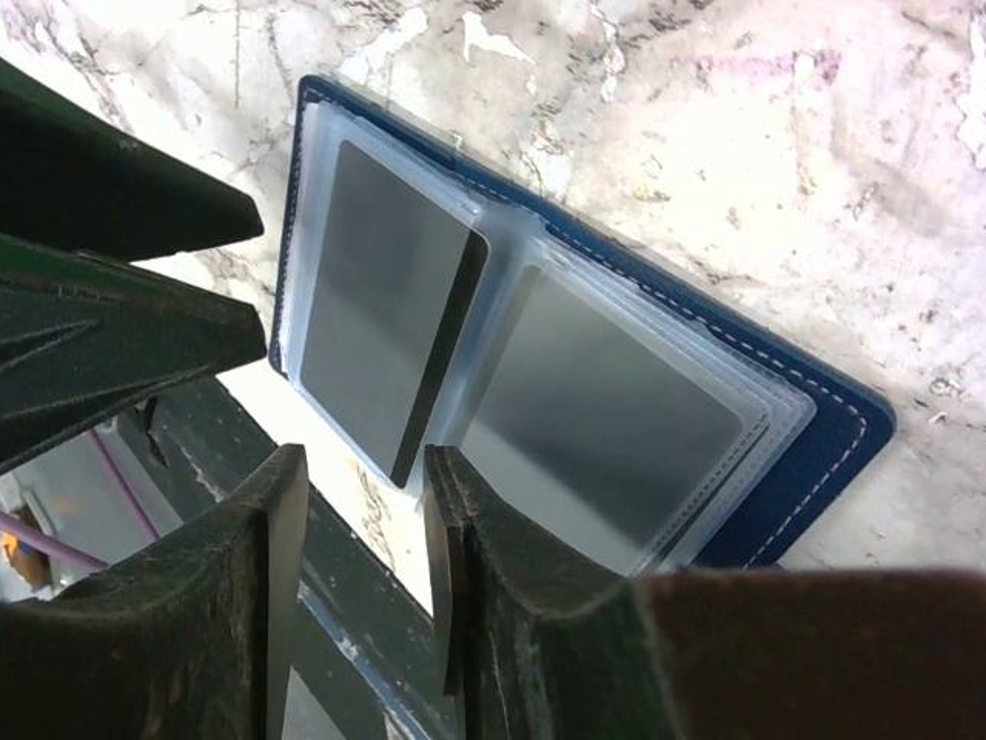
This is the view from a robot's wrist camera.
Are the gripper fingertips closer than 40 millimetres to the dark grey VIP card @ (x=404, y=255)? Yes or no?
No.
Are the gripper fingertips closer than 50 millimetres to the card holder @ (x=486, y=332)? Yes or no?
Yes.
